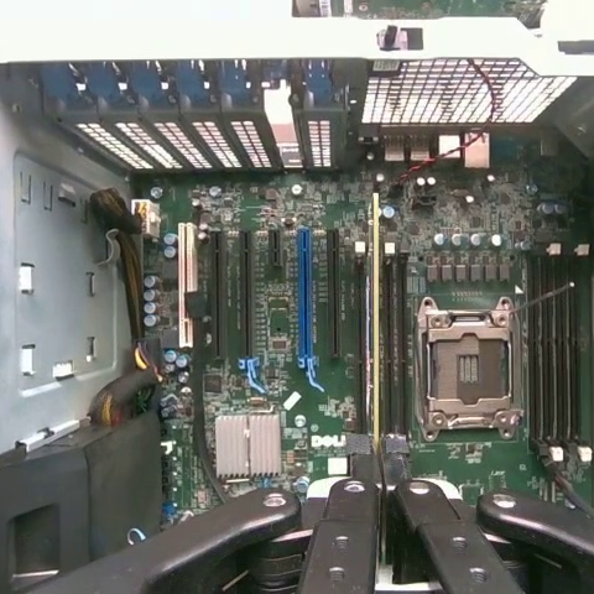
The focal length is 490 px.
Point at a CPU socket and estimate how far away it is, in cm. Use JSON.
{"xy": [468, 349], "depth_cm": 34.8}
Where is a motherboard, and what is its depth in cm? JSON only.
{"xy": [312, 339], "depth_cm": 34.7}
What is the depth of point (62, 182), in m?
0.258
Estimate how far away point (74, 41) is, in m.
0.198
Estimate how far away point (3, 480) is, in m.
0.200
